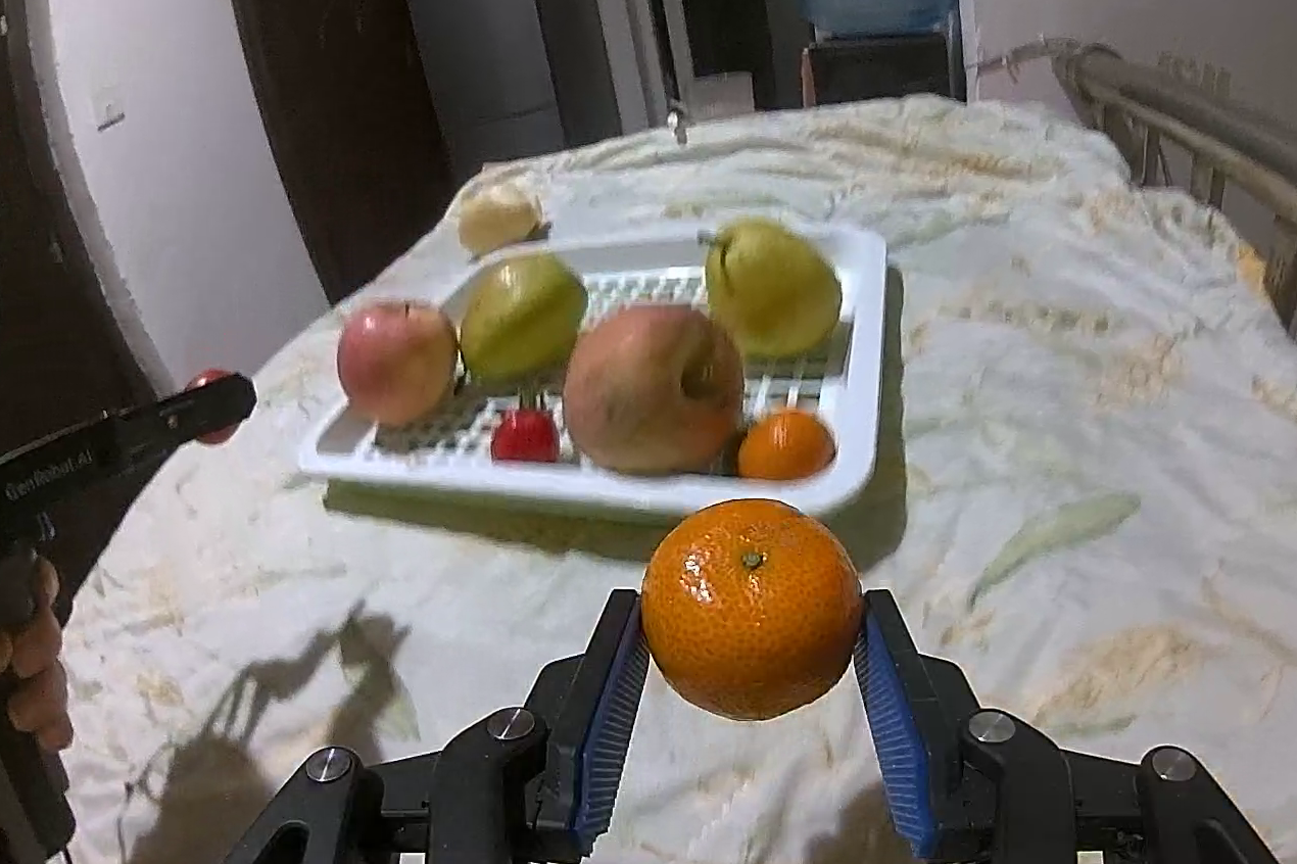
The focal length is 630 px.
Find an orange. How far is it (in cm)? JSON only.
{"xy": [751, 594], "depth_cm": 10.2}
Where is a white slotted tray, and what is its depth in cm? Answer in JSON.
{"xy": [455, 438], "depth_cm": 32.5}
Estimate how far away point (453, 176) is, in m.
2.02
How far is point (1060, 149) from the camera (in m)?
0.48
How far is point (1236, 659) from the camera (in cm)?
15.9
